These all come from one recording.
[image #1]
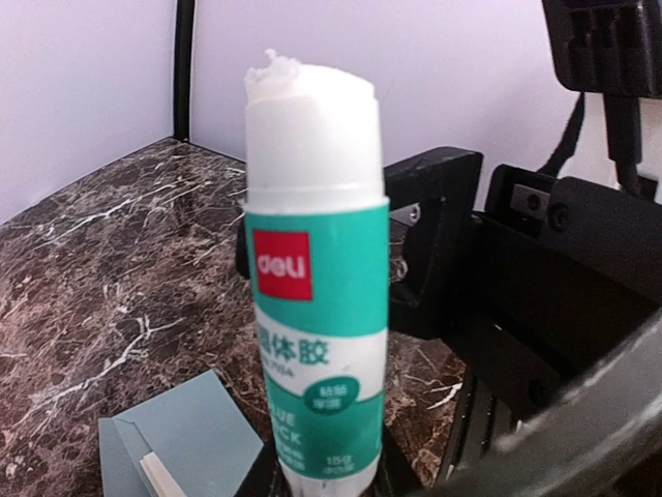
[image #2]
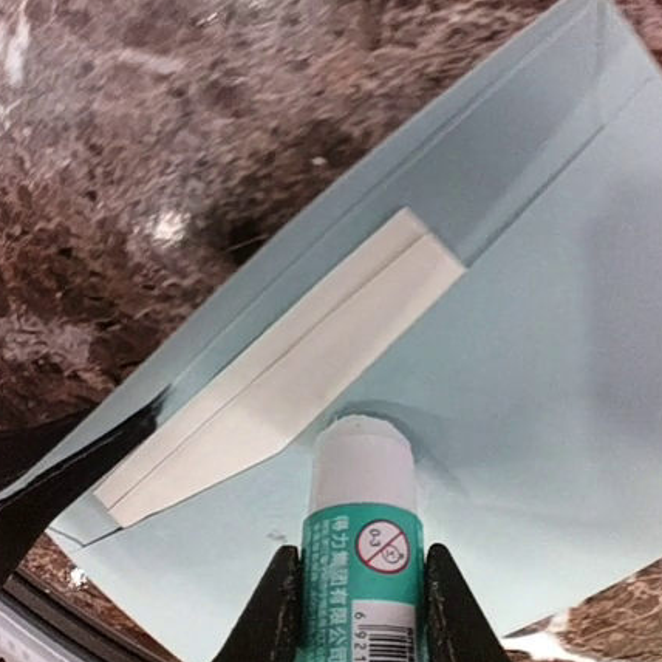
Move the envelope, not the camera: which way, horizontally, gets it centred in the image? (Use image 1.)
Right.

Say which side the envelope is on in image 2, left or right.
Right.

